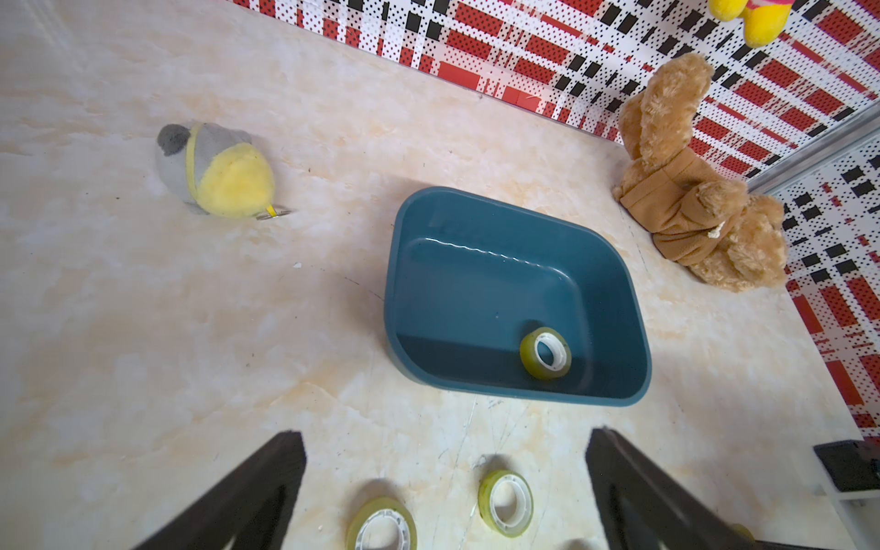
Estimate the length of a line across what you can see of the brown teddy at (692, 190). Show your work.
Actual size: about 27.8 cm
Edges: (642, 91), (743, 290)
Size in pixels = sqrt((743 - 642)^2 + (290 - 91)^2) = 223 px
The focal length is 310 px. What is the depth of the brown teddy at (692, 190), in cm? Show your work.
Distance from the camera = focal length * actual size / size in pixels = 310 * 27.8 / 223 = 38.6 cm
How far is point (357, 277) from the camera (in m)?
0.285
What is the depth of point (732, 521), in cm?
31.7
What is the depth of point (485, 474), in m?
0.255
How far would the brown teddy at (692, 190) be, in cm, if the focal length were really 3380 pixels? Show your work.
Distance from the camera = focal length * actual size / size in pixels = 3380 * 27.8 / 223 = 421.4 cm
